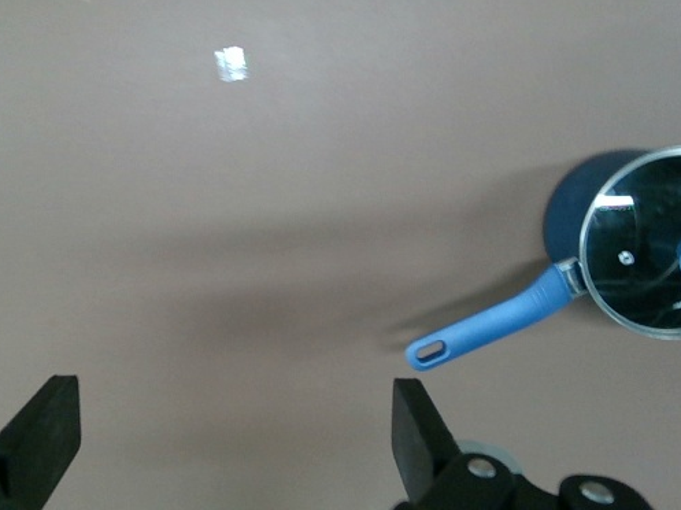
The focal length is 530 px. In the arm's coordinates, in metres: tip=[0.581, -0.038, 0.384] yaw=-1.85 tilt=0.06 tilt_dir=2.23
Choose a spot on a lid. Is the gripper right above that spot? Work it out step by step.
Lid: at (643, 235)
Going straight down, the gripper lands at: (276, 194)
Error right in the picture ~ 0.323 m
Error up in the picture ~ -0.027 m
Picture right, in the arm's axes = (cos(yaw), sin(yaw)) = (cos(-1.85), sin(-1.85)) = (-0.276, -0.961)
Picture up, in the arm's axes = (-sin(yaw), cos(yaw)) = (0.961, -0.276)
Move = error right * picture right + error up * picture up = 0.323 * (-0.276, -0.961) + (-0.027) * (0.961, -0.276) = (-0.115, -0.303) m
Target = tip + move = (0.581, -0.038) + (-0.115, -0.303) = (0.466, -0.341) m
Distance to move = sqrt((-0.115)**2 + (-0.303)**2) = 0.324 m
Lined up (within 0.02 m)? 0.324 >= 0.02, so no
